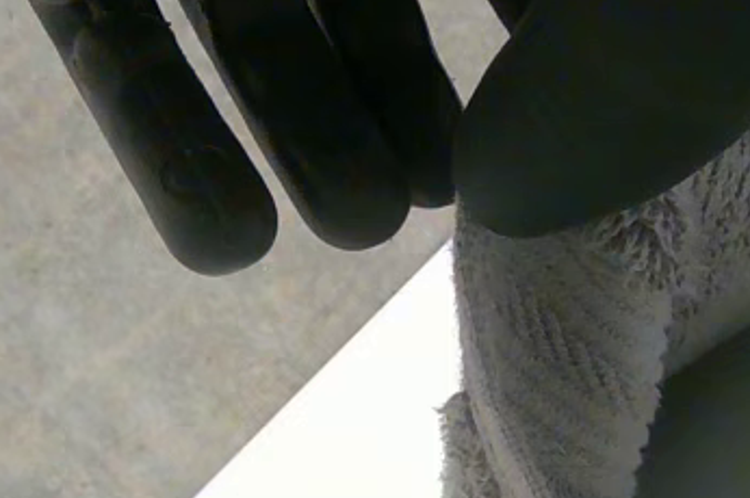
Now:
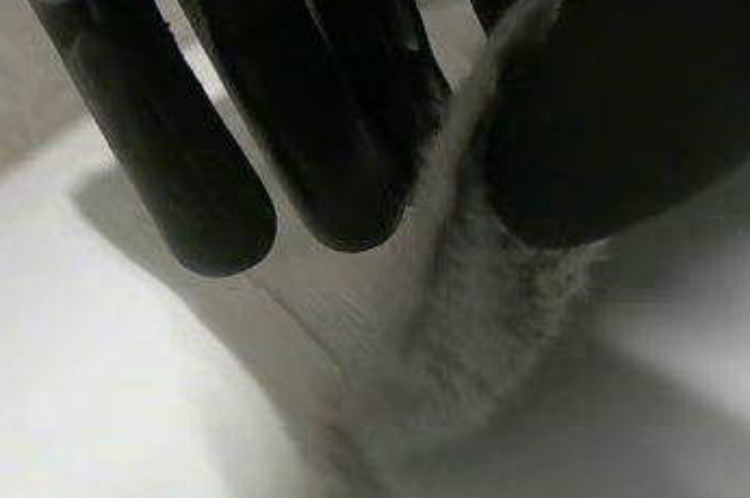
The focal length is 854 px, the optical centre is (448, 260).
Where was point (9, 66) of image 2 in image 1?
[278, 309]
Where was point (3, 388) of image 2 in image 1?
out of view
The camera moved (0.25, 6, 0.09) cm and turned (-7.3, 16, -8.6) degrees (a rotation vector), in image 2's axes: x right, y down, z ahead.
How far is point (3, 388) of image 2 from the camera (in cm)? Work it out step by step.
Match in image 1: out of view, so can't triangulate
Depth by eye ≈ 34.3 cm
